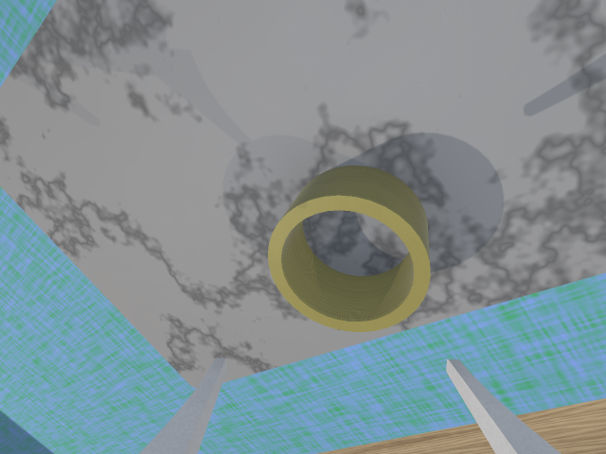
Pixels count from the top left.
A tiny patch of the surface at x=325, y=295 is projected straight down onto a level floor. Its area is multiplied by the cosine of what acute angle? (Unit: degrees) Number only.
90
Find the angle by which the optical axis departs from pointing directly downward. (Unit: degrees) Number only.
33
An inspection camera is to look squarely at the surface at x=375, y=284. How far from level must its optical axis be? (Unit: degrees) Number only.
0
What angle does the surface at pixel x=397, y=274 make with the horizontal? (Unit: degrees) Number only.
90
